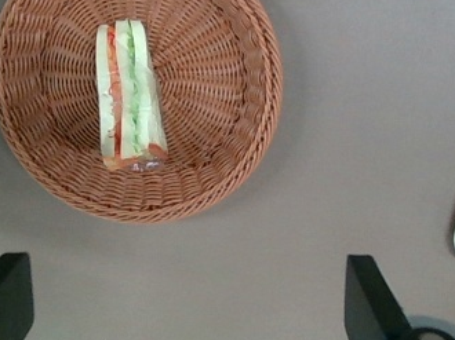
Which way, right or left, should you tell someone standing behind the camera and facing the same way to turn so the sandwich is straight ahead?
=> left
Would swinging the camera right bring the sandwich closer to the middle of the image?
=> no
